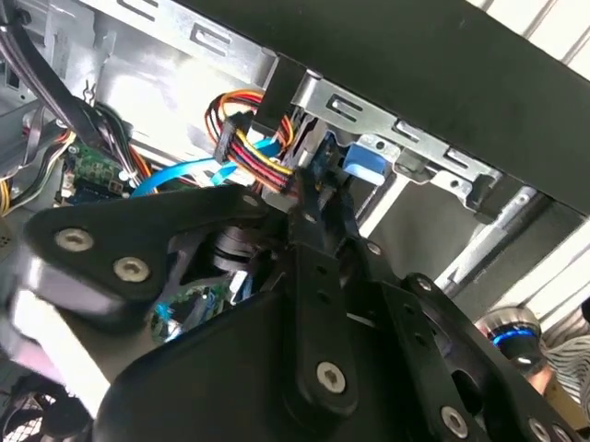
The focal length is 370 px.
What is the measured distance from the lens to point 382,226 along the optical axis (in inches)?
11.33

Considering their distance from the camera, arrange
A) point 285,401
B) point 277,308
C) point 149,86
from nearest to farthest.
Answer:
point 285,401 → point 277,308 → point 149,86

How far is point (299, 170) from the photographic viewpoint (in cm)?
15.0

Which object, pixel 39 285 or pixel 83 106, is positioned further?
pixel 83 106

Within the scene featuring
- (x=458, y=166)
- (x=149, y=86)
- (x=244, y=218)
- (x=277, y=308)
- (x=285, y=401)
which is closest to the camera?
(x=285, y=401)

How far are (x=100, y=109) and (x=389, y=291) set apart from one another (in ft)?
0.696

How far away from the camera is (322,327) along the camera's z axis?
0.240 feet

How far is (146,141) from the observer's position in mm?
307

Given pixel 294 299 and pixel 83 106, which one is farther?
pixel 83 106

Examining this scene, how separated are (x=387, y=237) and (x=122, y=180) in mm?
219

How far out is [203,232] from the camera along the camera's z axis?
95mm

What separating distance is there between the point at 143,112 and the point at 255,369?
0.911ft

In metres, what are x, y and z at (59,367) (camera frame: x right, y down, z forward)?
(-0.042, 0.027, 0.065)

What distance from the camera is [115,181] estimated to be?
30.0 cm

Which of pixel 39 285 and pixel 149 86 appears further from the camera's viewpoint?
pixel 149 86

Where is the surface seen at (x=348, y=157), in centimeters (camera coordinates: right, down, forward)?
(2.2, -2.4, 14.2)

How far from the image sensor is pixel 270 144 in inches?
8.04

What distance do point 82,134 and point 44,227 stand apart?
0.138 meters

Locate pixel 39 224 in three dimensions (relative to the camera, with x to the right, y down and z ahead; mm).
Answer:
(-48, 1, 69)

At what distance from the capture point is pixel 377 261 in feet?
0.390

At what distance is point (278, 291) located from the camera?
88mm

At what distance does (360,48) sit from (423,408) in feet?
0.308

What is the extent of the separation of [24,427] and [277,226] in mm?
350
